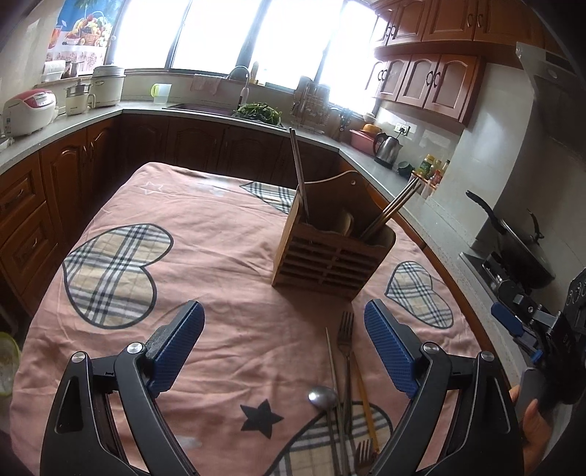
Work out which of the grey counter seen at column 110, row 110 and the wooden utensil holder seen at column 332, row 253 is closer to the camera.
wooden utensil holder
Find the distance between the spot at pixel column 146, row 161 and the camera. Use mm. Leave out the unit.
1187
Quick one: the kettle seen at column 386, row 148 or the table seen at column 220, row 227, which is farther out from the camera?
kettle
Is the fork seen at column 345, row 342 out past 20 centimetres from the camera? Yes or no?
yes
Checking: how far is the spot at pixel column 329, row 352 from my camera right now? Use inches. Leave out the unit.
10.4
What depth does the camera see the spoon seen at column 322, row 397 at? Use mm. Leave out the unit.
207
